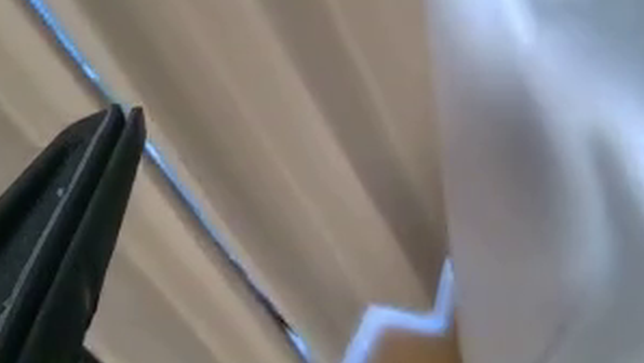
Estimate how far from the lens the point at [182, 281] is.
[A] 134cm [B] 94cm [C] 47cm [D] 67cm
[B]
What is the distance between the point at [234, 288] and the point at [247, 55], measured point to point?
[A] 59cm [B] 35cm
[B]
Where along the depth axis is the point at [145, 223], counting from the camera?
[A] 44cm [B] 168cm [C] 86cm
[C]
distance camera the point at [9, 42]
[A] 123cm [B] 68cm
[B]
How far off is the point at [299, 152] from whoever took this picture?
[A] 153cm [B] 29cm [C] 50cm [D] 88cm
[D]
